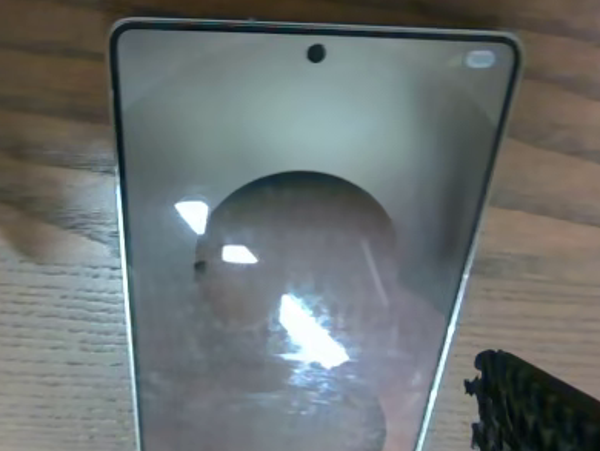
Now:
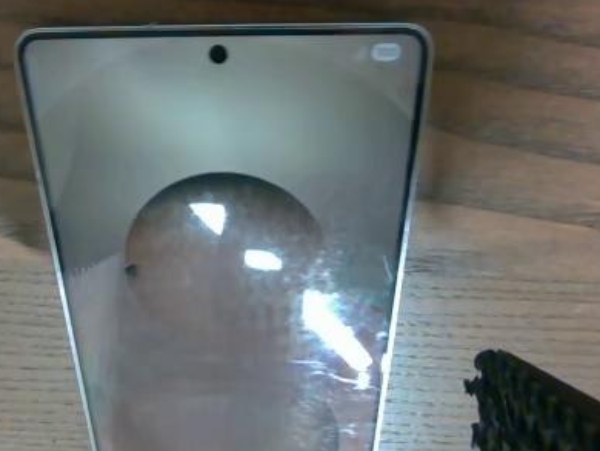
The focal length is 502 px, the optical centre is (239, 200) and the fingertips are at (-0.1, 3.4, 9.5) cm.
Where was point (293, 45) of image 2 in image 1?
[391, 48]
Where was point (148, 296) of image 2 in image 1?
[214, 292]
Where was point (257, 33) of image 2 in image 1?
[358, 34]
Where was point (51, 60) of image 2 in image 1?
[145, 51]
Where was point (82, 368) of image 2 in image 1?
[136, 364]
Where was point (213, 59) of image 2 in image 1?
[310, 57]
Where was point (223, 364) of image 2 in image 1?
[282, 361]
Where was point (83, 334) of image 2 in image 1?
[142, 330]
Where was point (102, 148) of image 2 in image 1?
[186, 142]
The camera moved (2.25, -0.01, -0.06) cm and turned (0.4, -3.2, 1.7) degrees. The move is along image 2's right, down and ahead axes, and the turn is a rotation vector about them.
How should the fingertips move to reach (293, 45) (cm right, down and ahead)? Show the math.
In image 1: (391, 48)
Lens distortion: small
Without the rotation = (391, 48) rotated by (-0.4, 3.2, -1.7) degrees = (417, 44)
Shift in x = 417 - 293 = 124 px
Pixels from centre = 417 - 239 = 178 px
Depth = (focal length * move right - pixels from centre * move ahead) / shift = (502 * 2.25 - 178 * (-0.06)) / 124 = (1129.5 - (-10.68)) / 124 = 1140.18 / 124 = 9.2 cm
Right of the camera = (x - centre x) * depth / focal length = (293 - 239) * 9.2 / 502 = 1.0 cm
Down from the camera = (y - centre y) * depth / focal length = (45 - 200) * 9.2 / 502 = -2.8 cm
Offset = (right, down, depth) - fingertips = (1.0, -2.8, 9.2) - (-0.1, 3.4, 9.5) = (1.1, -6.2, -0.3) cm
Between the fingers? no
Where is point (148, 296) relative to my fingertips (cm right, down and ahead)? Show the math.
In image 1: (214, 292)
Lens distortion: small
Without the rotation = (214, 292) rotated by (-0.4, 3.2, -1.7) degrees = (245, 296)
Shift in x = 245 - 148 = 97 px
Pixels from centre = 245 - 239 = 6 px
Depth = (focal length * move right - pixels from centre * move ahead) / shift = (502 * 2.25 - 6 * (-0.06)) / 97 = (1129.5 - (-0.36)) / 97 = 1129.86 / 97 = 11.6 cm
Right of the camera = (x - centre x) * depth / focal length = (148 - 239) * 11.6 / 502 = -2.1 cm
Down from the camera = (y - centre y) * depth / focal length = (296 - 200) * 11.6 / 502 = 2.2 cm
Offset = (right, down, depth) - fingertips = (-2.1, 2.2, 11.6) - (-0.1, 3.4, 9.5) = (-2.0, -1.2, 2.1) cm
Between the fingers? no
